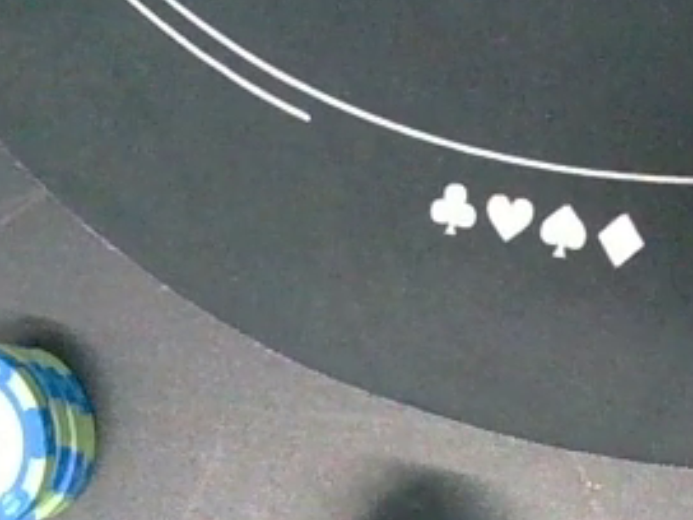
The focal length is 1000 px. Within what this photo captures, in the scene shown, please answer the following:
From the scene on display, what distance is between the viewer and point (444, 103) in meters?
0.19

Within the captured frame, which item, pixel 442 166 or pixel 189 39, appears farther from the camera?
pixel 189 39

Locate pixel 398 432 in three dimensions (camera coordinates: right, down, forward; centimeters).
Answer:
(1.1, 3.4, 19.7)

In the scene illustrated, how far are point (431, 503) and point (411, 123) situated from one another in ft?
0.24

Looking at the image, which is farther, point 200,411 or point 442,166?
point 200,411

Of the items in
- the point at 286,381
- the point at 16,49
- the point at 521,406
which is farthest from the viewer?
the point at 16,49

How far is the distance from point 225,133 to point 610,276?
8.5 cm

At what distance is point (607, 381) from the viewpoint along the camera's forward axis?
6.91 inches

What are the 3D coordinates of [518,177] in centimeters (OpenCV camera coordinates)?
(3.2, -1.5, 18.2)

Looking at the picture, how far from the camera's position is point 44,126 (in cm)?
23.2

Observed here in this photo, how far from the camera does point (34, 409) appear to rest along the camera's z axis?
0.22 meters

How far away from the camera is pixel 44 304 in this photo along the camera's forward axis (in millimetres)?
236

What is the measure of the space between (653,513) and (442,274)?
0.194 feet

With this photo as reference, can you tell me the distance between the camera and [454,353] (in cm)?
18.9

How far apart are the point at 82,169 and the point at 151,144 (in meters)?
0.02

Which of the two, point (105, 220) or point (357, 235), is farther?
point (105, 220)

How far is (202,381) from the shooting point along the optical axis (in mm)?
217

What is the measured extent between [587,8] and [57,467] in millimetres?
145

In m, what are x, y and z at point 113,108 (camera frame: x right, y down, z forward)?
(-0.048, -0.032, 0.223)

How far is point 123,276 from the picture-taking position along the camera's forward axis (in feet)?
0.74

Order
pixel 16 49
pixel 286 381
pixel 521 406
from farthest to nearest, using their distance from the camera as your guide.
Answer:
1. pixel 16 49
2. pixel 286 381
3. pixel 521 406

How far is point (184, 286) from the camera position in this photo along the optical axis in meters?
0.22

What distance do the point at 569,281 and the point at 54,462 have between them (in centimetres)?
11.7
